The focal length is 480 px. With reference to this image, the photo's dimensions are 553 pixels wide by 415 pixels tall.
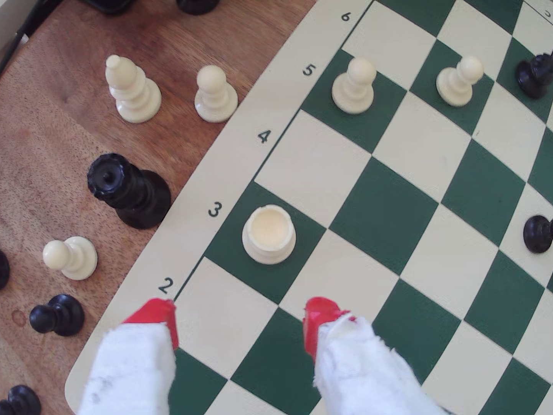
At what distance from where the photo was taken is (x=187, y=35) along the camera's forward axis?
204 mm

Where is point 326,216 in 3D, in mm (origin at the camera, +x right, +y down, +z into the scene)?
(20, 4, 193)

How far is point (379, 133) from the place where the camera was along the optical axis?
19.9cm

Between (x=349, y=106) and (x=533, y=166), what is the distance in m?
0.099

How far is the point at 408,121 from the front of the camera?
20.0 cm

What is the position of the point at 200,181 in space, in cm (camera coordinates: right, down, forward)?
(-3.1, -1.1, 19.4)

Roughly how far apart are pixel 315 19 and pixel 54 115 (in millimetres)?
130

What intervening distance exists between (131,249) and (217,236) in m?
0.037

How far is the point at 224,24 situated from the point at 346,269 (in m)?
0.123

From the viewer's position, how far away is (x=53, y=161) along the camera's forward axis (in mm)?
194

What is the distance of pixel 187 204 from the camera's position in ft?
0.631

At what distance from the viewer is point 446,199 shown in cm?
19.6

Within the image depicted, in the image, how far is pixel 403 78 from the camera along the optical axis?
203mm

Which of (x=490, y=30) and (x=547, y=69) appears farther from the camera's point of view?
(x=490, y=30)

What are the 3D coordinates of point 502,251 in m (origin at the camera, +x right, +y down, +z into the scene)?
(0.104, 0.020, 0.194)

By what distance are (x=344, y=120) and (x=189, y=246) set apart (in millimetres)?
84

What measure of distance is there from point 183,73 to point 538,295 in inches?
7.75

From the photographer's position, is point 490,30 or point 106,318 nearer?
point 106,318

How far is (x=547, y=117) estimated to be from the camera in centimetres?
20.4

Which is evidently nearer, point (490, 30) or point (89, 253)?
point (89, 253)

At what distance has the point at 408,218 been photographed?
19.4 cm
